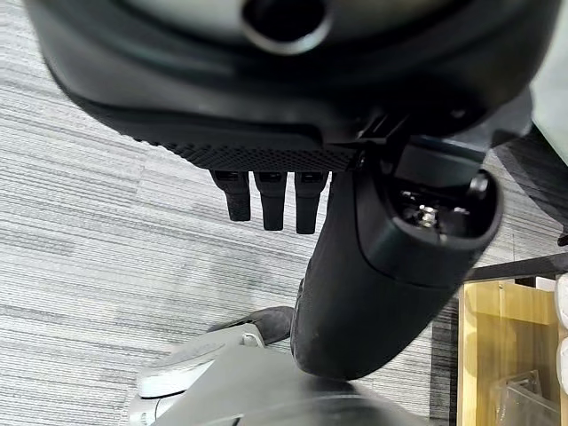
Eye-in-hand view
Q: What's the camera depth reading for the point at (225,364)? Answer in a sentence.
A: The image puts the point at (225,364) at a depth of 17.9 cm.
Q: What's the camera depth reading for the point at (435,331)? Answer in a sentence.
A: The image puts the point at (435,331) at a depth of 62.9 cm.
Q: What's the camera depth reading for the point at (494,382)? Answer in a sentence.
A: The image puts the point at (494,382) at a depth of 51.3 cm.
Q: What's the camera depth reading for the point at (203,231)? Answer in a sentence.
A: The image puts the point at (203,231) at a depth of 54.9 cm.
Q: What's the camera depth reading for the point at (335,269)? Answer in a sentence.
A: The image puts the point at (335,269) at a depth of 6.7 cm.
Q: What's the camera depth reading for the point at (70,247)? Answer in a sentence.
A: The image puts the point at (70,247) at a depth of 49.6 cm.
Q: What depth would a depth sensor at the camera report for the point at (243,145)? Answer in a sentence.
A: The z-distance from the camera to the point at (243,145) is 6.8 cm.
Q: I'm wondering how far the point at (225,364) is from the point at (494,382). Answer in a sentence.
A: The vector from the point at (494,382) to the point at (225,364) has a length of 57.8 cm.
